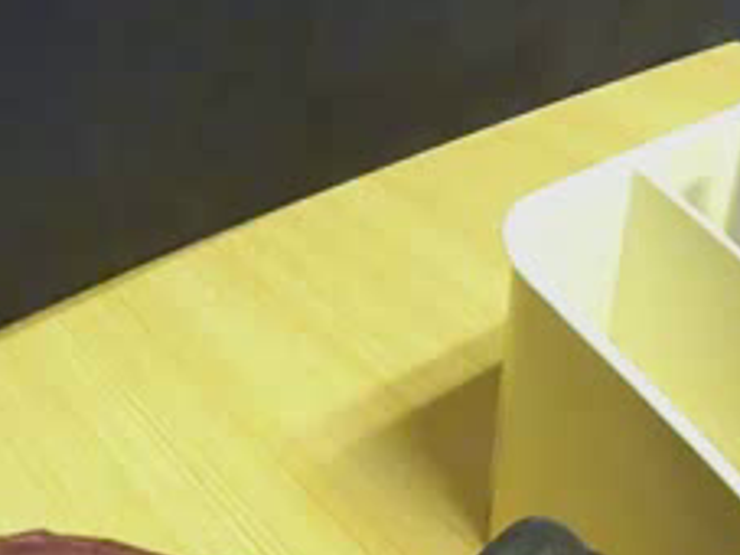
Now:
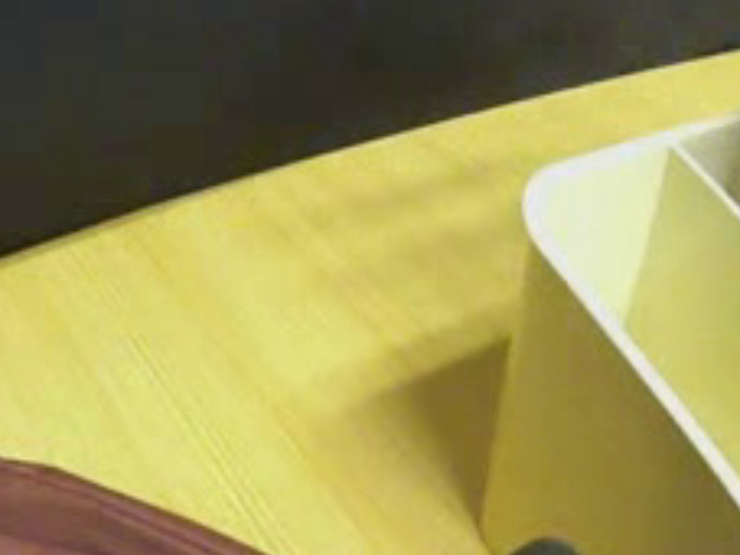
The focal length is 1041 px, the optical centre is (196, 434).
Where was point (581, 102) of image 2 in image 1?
[536, 128]
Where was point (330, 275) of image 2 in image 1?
[315, 321]
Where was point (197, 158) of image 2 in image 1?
[173, 216]
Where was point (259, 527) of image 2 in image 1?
out of view
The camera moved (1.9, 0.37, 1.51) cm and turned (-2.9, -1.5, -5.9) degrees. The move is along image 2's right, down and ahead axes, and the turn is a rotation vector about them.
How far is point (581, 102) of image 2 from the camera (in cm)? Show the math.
In image 1: (536, 128)
Lens distortion: too large to triangulate
Estimated depth: about 70.5 cm
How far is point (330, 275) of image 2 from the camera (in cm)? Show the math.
In image 1: (315, 321)
Lens distortion: too large to triangulate
Estimated depth: about 60.5 cm
